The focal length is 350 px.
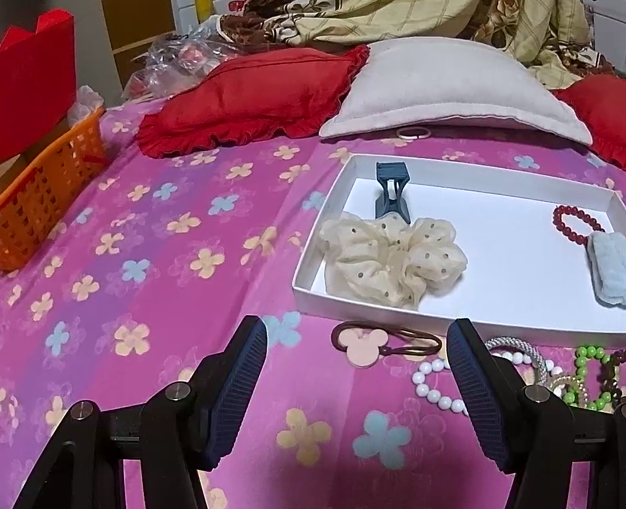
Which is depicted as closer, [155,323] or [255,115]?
[155,323]

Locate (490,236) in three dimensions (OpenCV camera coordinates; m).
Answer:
(0.177, -0.018, 0.317)

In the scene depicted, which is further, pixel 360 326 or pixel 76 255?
pixel 76 255

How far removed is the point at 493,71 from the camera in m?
0.427

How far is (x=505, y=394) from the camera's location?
0.072 metres

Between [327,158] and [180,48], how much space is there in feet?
2.355

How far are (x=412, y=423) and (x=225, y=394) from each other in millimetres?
173

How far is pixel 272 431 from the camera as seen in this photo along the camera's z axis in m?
0.217

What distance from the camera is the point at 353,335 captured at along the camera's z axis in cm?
25.9

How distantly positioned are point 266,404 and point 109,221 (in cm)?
34.7

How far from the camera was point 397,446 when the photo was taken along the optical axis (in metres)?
0.199

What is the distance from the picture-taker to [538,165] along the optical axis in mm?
404

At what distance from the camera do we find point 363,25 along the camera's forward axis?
2.574ft

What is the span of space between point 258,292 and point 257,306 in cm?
1.5

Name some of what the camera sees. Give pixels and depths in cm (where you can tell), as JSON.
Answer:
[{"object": "cream scrunchie", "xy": [394, 258], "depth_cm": 26.8}, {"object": "white tray", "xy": [478, 320]}, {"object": "pink mouse hair tie", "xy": [368, 344]}, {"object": "pale blue scrunchie", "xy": [616, 275], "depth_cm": 22.1}, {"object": "red bead bracelet", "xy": [578, 222]}, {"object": "orange basket", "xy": [28, 199]}]

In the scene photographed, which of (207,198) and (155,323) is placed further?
(207,198)

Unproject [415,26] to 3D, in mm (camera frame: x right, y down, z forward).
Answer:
(246, -583, 725)

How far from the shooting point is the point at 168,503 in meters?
0.047
